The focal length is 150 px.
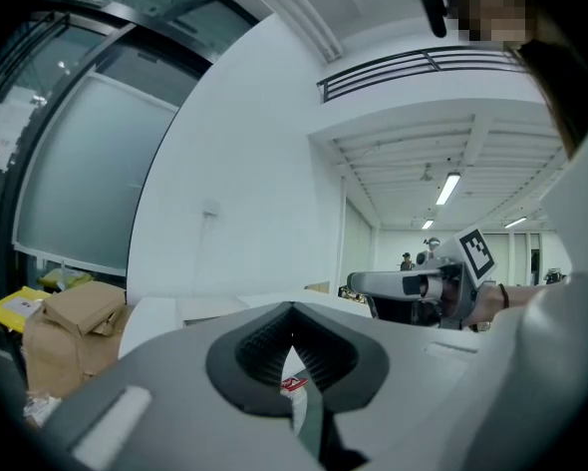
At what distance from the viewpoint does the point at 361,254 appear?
4056 millimetres

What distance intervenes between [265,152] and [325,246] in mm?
1310

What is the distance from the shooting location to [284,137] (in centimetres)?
122.1

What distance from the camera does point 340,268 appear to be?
7.214ft

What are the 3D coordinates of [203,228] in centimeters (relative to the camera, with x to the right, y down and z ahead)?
(-49.2, -3.8, 74.6)

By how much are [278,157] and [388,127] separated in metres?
1.513

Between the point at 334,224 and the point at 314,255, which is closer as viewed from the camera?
the point at 314,255

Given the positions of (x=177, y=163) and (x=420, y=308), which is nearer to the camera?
(x=420, y=308)

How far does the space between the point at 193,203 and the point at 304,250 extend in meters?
1.078

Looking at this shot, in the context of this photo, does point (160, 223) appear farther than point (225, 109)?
No

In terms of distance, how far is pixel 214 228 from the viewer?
797 millimetres

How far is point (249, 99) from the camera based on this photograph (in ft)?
2.915

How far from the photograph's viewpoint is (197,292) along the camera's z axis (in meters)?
0.714

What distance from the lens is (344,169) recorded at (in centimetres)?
226.1

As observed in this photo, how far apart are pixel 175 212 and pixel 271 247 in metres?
0.697

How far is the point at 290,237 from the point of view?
132.5cm

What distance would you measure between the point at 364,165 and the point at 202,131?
2.502m

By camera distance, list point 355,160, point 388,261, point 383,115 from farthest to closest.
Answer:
point 388,261, point 355,160, point 383,115

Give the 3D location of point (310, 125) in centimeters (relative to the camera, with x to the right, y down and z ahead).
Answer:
(19.3, -128.0, 149.2)

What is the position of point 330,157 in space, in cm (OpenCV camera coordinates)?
(52.4, -112.1, 196.4)

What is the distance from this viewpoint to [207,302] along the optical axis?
476 mm

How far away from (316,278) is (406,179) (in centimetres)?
258.1

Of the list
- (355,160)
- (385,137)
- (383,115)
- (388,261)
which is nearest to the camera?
(383,115)
